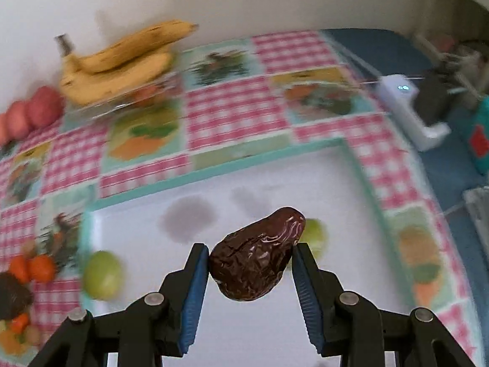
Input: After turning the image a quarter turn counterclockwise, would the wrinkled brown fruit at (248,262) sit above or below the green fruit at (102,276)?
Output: above
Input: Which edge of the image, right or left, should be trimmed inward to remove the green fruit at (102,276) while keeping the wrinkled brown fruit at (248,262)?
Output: left
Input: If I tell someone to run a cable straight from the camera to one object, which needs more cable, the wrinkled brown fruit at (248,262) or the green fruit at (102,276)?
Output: the green fruit
